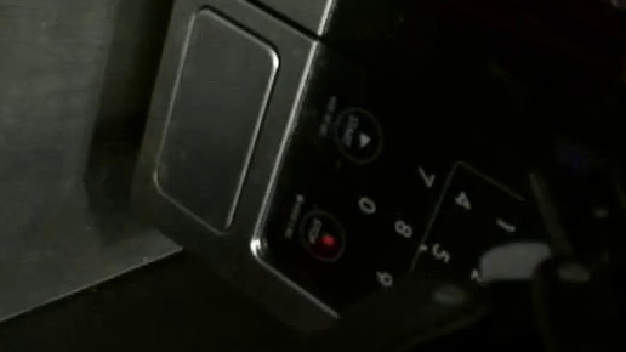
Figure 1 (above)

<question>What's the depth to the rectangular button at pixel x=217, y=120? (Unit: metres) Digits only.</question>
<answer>0.306</answer>
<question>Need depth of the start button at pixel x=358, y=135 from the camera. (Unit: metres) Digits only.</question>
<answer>0.276</answer>
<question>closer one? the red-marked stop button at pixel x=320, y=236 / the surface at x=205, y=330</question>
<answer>red-marked stop button at pixel x=320, y=236</answer>
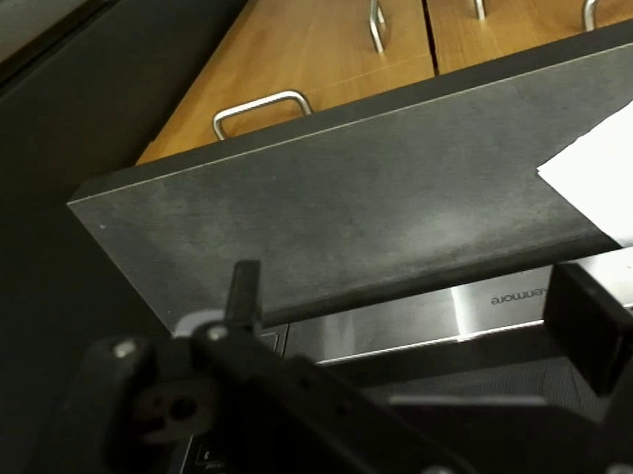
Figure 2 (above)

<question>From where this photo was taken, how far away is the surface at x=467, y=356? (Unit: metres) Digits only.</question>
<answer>0.423</answer>
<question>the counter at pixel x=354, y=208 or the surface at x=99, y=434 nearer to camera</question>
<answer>surface at x=99, y=434</answer>
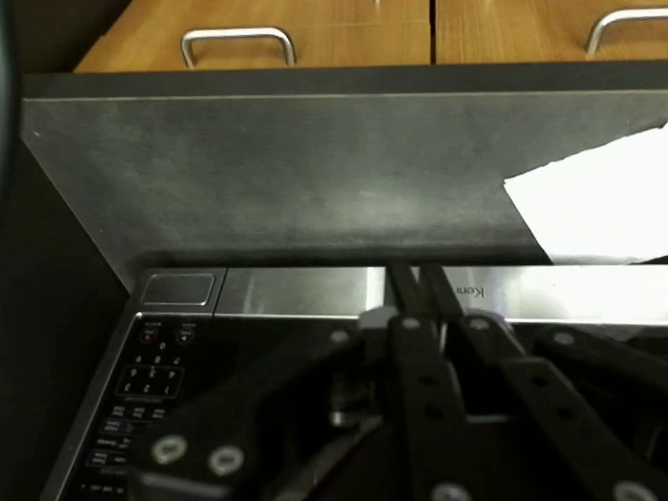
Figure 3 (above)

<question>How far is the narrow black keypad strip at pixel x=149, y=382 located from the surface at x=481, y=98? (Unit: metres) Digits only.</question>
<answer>0.363</answer>
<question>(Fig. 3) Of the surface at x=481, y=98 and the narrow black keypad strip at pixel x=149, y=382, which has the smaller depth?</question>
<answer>surface at x=481, y=98</answer>
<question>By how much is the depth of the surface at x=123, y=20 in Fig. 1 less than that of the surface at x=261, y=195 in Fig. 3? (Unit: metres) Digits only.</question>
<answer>0.132</answer>
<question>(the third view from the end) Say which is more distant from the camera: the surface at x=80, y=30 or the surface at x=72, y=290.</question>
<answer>surface at x=72, y=290</answer>
